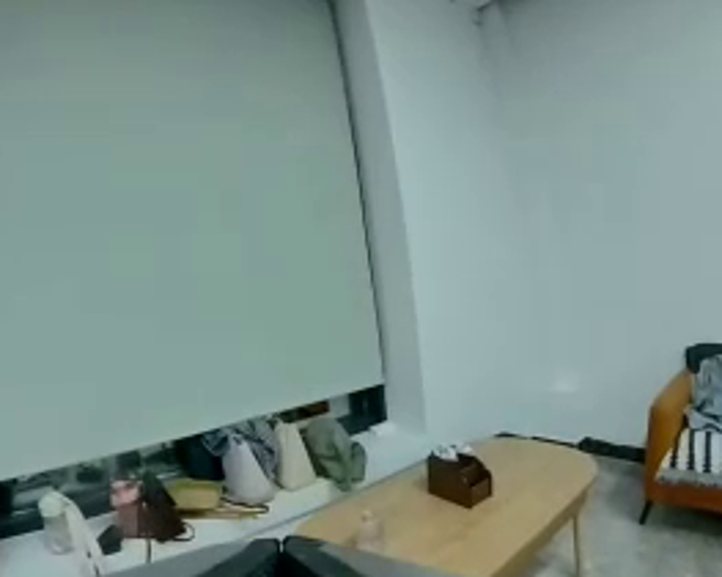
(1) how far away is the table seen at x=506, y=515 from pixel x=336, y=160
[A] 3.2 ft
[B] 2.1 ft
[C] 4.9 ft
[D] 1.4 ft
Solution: [C] 4.9 ft
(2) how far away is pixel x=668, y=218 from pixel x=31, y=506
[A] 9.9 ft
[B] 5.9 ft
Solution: [A] 9.9 ft
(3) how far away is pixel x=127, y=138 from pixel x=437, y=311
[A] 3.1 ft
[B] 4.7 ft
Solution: [B] 4.7 ft
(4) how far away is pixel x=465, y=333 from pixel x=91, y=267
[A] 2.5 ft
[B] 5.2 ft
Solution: [B] 5.2 ft
